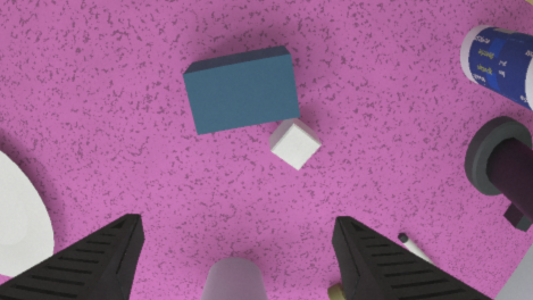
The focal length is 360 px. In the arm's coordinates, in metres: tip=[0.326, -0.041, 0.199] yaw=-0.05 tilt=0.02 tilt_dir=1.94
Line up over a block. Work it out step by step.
Block: pixel (242, 90)
Where the gripper would land: (241, 103)
Error right in the picture ≈ 0.000 m
Error up in the picture ≈ 0.010 m
Picture right, in the arm's axes = (cos(yaw), sin(yaw)) = (cos(-0.05), sin(-0.05)) = (0.999, -0.050)
Picture up, in the arm's axes = (-sin(yaw), cos(yaw)) = (0.050, 0.999)
Move = error right × picture right + error up × picture up = 0.000 × (0.999, -0.050) + 0.010 × (0.050, 0.999) = (0.001, 0.010) m
Target = tip + move = (0.326, -0.041) + (0.001, 0.010) = (0.327, -0.031) m
Length of the move = √(0.001² + 0.010²) = 0.010 m
Lined up before the move (within 0.02 m)? 0.010 < 0.02, so yes
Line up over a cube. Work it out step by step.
Cube: pixel (517, 218)
Where the gripper would land: (241, 103)
Error right in the picture ≈ 0.337 m
Error up in the picture ≈ -0.136 m
Picture right, in the arm's axes = (cos(yaw), sin(yaw)) = (cos(-0.05), sin(-0.05)) = (0.999, -0.050)
Picture up, in the arm's axes = (-sin(yaw), cos(yaw)) = (0.050, 0.999)
Move = error right × picture right + error up × picture up = 0.337 × (0.999, -0.050) + (-0.136) × (0.050, 0.999) = (0.330, -0.153) m
Target = tip + move = (0.326, -0.041) + (0.330, -0.153) = (0.656, -0.194) m
Length of the move = √(0.330² + (-0.153)²) = 0.364 m
Lined up before the move (within 0.02 m)? 0.364 ≥ 0.02, so no
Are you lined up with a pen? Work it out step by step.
Pen: pixel (413, 247)
Where the gripper would land: (241, 103)
Error right in the picture ≈ 0.199 m
Error up in the picture ≈ -0.175 m
Picture right, in the arm's axes = (cos(yaw), sin(yaw)) = (cos(-0.05), sin(-0.05)) = (0.999, -0.050)
Picture up, in the arm's axes = (-sin(yaw), cos(yaw)) = (0.050, 0.999)
Move = error right × picture right + error up × picture up = 0.199 × (0.999, -0.050) + (-0.175) × (0.050, 0.999) = (0.190, -0.185) m
Target = tip + move = (0.326, -0.041) + (0.190, -0.185) = (0.516, -0.226) m
Length of the move = √(0.190² + (-0.185)²) = 0.265 m
Lined up (within 0.02 m)? 0.265 ≥ 0.02, so no
